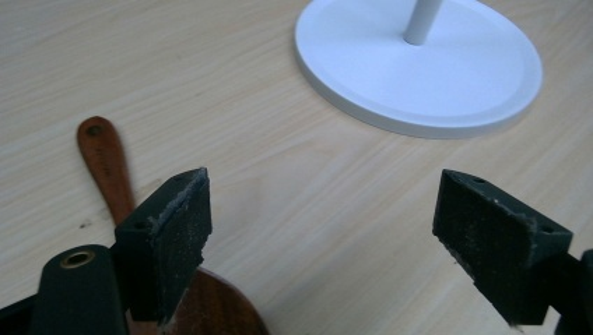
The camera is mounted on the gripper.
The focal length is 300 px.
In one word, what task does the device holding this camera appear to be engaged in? Manipulation
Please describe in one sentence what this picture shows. Two dark gripper jaws are open above a light wood-grain surface, with a brown wooden object with a slender handle at the lower left and a round white base with an upright post at the top.
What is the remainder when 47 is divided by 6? The remainder is 5.
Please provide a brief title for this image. Open Gripper Above a Tabletop
Taking depth into account, what's the distance between point (193, 154) and point (265, 203)? Report lengths in cm. 6.1 centimeters.
